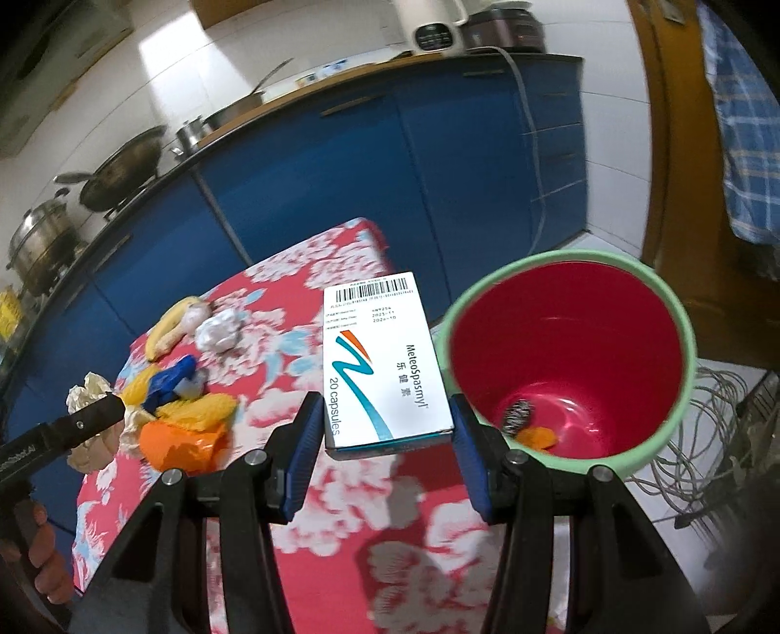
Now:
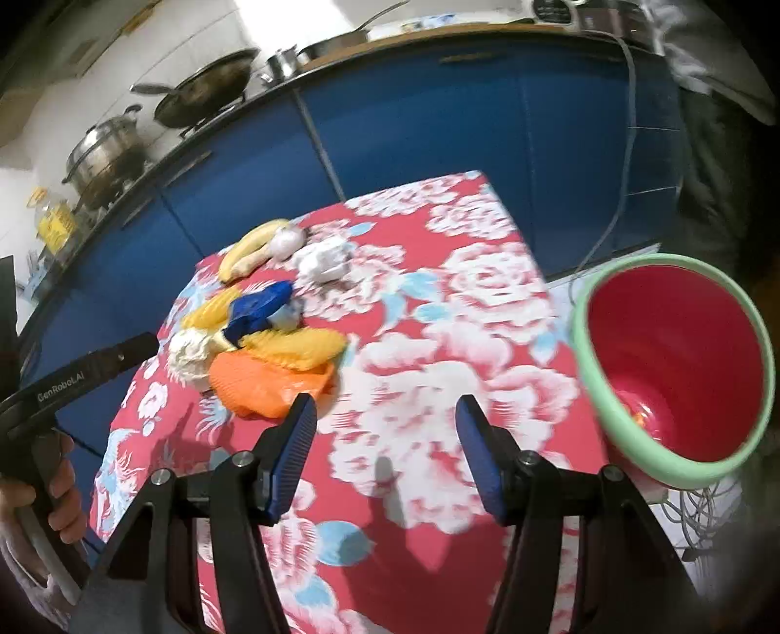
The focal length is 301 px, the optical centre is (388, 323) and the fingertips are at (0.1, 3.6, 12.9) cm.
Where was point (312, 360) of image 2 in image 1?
[205, 421]
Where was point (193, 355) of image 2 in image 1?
[126, 428]
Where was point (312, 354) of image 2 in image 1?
[204, 416]
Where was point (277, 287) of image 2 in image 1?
[183, 362]
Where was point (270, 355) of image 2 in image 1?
[177, 421]
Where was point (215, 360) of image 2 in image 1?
[142, 431]
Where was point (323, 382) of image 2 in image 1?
[215, 439]
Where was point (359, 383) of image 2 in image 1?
[246, 436]
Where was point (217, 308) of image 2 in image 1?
[139, 386]
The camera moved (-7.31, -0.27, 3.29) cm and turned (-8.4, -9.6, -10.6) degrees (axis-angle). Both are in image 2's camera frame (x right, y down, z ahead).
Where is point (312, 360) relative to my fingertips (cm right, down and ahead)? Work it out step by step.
In image 1: (205, 421)
Lens distortion: too large to triangulate
Depth ~ 21.1 cm
Right of the camera = (x - centre x) * depth / focal length = (312 - 388) * 21.1 / 301 = -5.3 cm
Down from the camera = (y - centre y) * depth / focal length = (360 - 323) * 21.1 / 301 = 2.6 cm
From the fingertips = (right, down, depth) - fingertips = (-5.3, 2.6, 21.1) - (0.1, 3.6, 12.9) = (-5.4, -1.0, 8.2) cm
If I closed now, would that point be between the fingertips? no
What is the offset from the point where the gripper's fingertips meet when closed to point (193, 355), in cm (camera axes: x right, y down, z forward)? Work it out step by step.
In image 1: (126, 428)
Lens distortion: too large to triangulate
Depth ~ 24.0 cm
Right of the camera ~ -18.4 cm
Down from the camera ~ 3.0 cm
From the fingertips = (right, down, depth) - fingertips = (-18.4, 3.0, 24.0) - (0.1, 3.6, 12.9) = (-18.5, -0.6, 11.1) cm
If I closed now, would that point be between the fingertips? no
